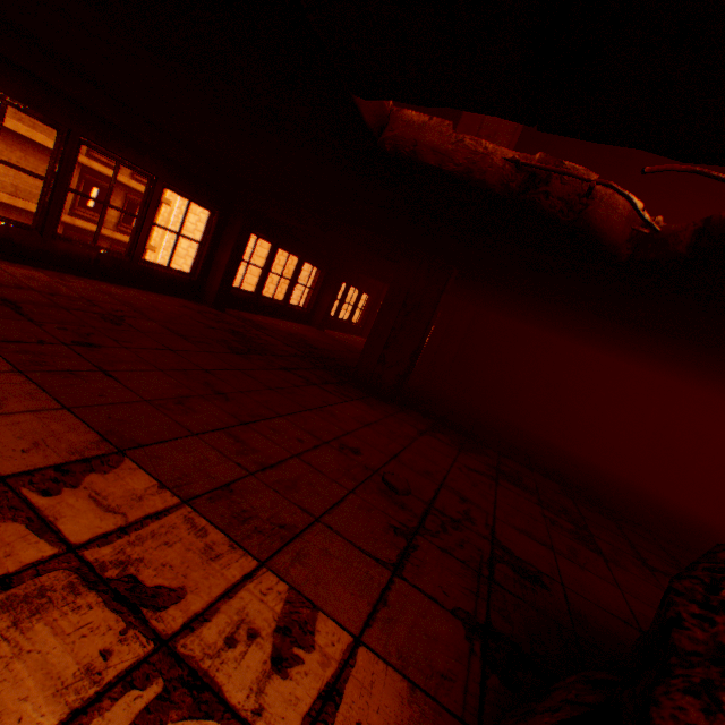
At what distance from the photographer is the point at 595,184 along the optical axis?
8.22 feet

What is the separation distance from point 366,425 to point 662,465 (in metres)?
8.98

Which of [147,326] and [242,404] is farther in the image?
[147,326]

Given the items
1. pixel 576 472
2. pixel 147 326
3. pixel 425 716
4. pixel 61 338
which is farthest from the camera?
pixel 576 472

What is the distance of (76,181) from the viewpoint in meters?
18.7

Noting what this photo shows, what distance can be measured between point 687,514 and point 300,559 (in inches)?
376

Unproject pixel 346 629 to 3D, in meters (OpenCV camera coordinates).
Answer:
(-0.07, 1.20, 1.63)

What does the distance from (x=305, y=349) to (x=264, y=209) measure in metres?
3.06

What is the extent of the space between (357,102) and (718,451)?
1132 centimetres

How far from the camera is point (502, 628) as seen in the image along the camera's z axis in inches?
80.2

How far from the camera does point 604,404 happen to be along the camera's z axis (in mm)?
9617

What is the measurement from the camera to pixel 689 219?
7555 mm

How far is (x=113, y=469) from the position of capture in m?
1.98

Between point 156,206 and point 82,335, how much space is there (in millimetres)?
4063

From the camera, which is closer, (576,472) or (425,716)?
(425,716)

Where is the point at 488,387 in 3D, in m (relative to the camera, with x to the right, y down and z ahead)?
(3.72, 0.75, 10.67)

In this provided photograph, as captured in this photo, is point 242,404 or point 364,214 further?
point 364,214

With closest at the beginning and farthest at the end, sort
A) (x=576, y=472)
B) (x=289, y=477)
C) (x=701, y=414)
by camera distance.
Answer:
(x=289, y=477) → (x=576, y=472) → (x=701, y=414)

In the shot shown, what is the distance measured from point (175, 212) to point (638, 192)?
62.6m

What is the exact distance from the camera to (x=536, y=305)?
6.88 m

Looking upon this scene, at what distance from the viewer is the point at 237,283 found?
5141 cm

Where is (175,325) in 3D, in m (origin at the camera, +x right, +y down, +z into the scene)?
(-2.78, -0.55, 5.37)

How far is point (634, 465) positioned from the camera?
30.7ft
